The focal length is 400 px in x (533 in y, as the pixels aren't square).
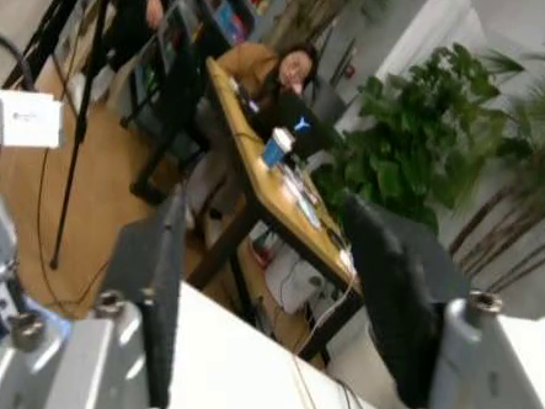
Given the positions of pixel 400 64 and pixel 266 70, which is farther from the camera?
pixel 400 64

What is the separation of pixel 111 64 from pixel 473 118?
87.92 inches

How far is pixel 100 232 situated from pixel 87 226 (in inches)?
2.53

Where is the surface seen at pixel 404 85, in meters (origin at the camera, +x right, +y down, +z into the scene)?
(0.868, -0.594, 2.816)

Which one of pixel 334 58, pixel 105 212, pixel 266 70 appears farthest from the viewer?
pixel 334 58

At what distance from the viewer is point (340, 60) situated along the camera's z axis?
3847 millimetres

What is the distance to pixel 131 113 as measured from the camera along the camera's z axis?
2735mm

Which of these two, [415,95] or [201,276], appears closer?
[201,276]

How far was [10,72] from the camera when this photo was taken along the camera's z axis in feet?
2.921

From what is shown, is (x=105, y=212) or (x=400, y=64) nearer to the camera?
(x=105, y=212)

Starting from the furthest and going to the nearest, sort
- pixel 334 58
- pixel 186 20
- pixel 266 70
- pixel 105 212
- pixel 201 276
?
pixel 334 58
pixel 186 20
pixel 266 70
pixel 105 212
pixel 201 276

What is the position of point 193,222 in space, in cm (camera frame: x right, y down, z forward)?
(-48.5, 8.2, 240.4)

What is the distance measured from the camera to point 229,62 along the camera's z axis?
2.340 meters

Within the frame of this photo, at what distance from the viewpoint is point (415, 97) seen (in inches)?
107.91

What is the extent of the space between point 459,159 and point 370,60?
1296mm

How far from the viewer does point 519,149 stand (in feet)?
8.222

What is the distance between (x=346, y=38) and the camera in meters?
3.886

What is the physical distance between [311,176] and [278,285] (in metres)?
0.647

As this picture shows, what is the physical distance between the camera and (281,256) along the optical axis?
9.828 ft

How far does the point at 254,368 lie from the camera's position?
647 millimetres

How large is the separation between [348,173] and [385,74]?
678 mm

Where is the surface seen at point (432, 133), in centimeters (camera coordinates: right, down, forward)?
(100.6, -33.6, 269.8)

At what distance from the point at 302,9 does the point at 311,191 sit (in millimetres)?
2291
